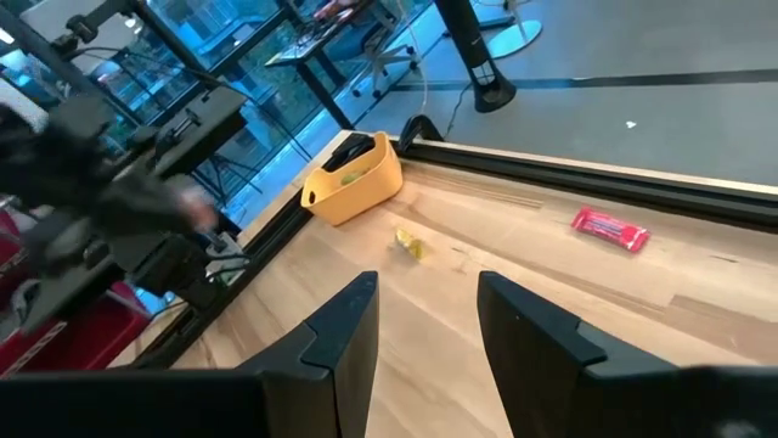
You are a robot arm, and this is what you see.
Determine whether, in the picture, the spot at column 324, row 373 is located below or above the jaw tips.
The spot at column 324, row 373 appears below the jaw tips in the picture.
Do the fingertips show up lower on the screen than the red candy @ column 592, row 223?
Yes.
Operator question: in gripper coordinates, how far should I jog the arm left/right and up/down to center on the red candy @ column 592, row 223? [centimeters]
Go 16.7 centimeters to the right and 7.4 centimeters down.
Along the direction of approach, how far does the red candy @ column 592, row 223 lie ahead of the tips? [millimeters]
That'd be 242 millimeters.
